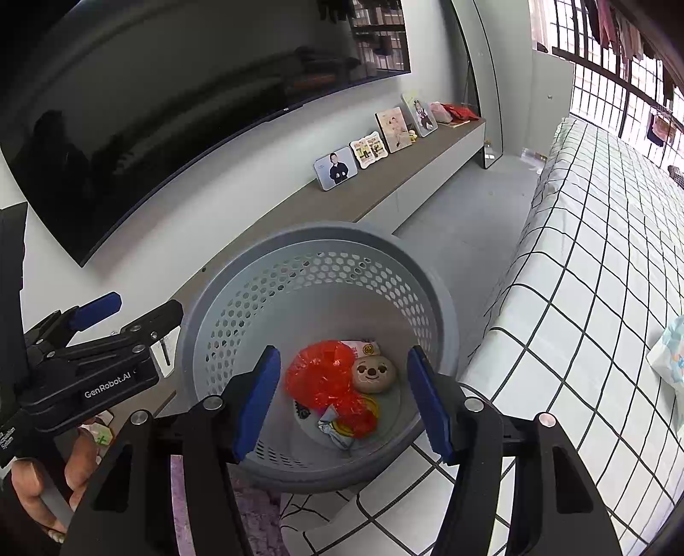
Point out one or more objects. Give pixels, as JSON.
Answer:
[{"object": "white grid-patterned bed", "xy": [577, 300]}, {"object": "pale crumpled wrapper", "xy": [669, 351]}]

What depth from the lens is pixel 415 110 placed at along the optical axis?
3.368 feet

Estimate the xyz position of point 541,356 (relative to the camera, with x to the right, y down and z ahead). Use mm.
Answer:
(132, 43, 135)

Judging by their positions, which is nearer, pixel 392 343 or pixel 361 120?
pixel 392 343

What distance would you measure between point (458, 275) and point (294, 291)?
895 mm

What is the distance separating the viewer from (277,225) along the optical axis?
0.843m

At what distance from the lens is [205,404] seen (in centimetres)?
7.3

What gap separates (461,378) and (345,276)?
213 mm

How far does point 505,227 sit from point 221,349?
4.616ft

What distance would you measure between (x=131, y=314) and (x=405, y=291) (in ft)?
2.822

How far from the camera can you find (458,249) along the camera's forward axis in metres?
1.129

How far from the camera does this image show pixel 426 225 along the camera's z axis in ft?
4.074

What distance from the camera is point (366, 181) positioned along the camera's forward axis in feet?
2.982

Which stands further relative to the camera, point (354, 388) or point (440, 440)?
point (354, 388)

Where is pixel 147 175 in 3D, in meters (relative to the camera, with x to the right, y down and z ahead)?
(-0.475, -0.283, 0.460)

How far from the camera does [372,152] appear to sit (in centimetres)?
96.3

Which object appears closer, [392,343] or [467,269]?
[392,343]

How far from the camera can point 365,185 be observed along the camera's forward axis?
89.5cm
